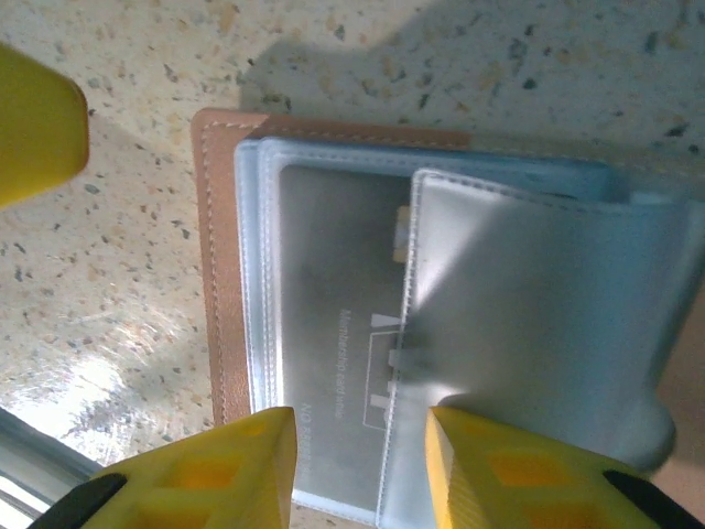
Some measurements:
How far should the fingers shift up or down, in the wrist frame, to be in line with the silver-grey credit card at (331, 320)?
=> 2.2 centimeters up
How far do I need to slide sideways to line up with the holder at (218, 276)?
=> 3.6 centimeters to the left
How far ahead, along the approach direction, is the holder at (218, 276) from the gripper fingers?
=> around 3.0 centimeters
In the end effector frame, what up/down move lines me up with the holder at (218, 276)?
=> 2.1 centimeters up
